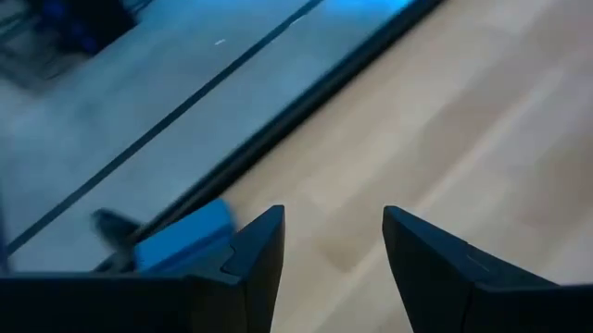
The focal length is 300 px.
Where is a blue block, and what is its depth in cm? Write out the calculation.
Location: (202, 231)
Edges: (137, 269), (231, 215)
Span in the image = √((231 - 137)² + (269 - 215)²) = 108 px
Real span ≈ 9.5 cm
Depth = focal length · real span / span in the image = 300 · 9.5 / 108 = 26.4 cm
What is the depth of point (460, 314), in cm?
6.2
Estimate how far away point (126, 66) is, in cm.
202.1
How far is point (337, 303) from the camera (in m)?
0.238
